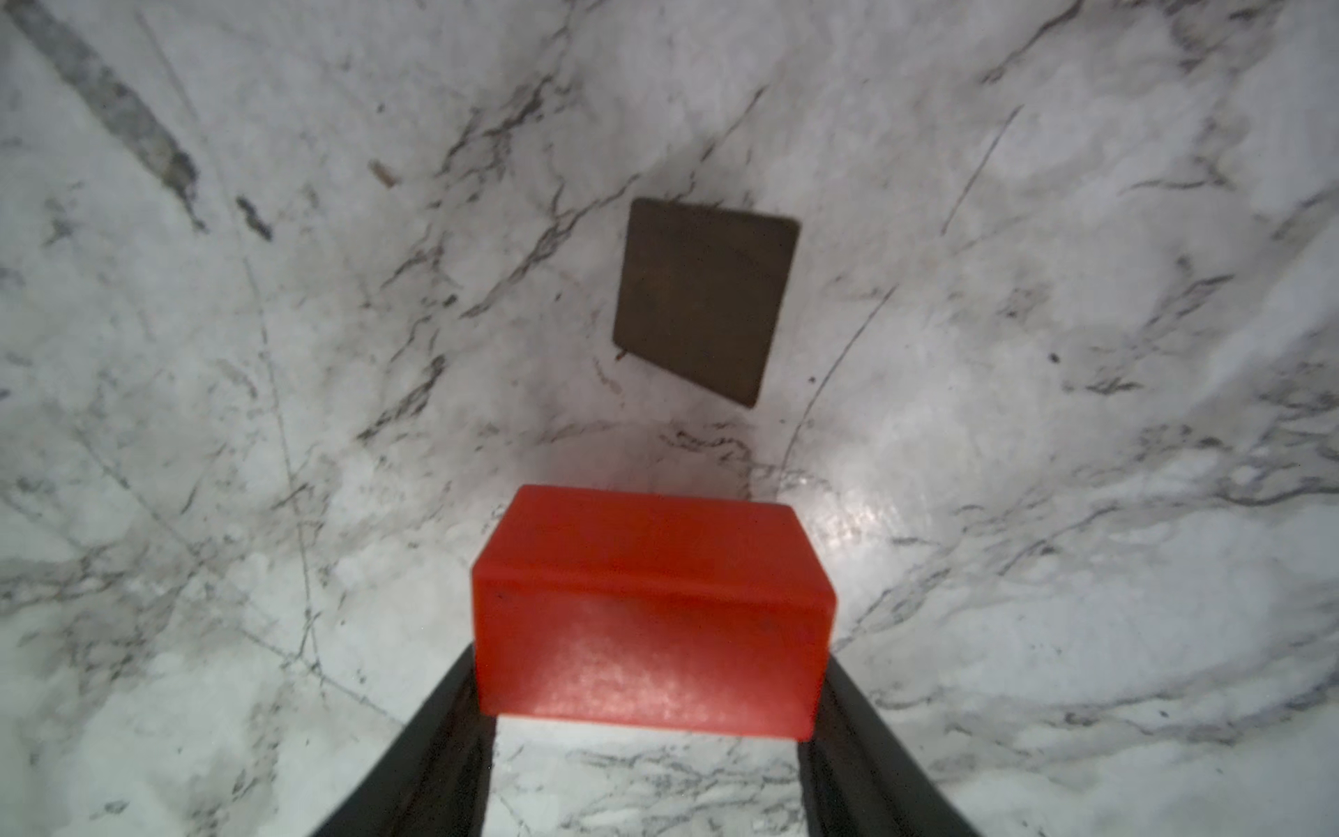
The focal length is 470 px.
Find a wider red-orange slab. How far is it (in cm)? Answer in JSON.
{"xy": [653, 608], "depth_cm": 7.5}
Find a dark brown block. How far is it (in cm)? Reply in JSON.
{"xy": [704, 259], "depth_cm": 8.4}
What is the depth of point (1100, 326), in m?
0.101
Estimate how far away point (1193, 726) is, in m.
0.133
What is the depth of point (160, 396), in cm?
11.2
